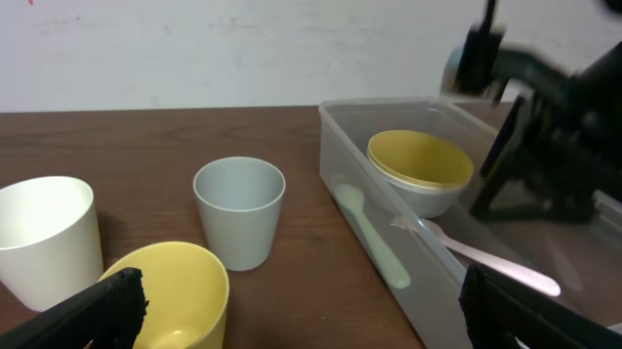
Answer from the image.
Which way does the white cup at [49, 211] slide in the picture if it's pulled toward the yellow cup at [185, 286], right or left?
right
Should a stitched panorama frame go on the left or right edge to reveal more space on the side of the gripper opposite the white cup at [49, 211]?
right
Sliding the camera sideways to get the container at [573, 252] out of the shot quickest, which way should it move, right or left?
left
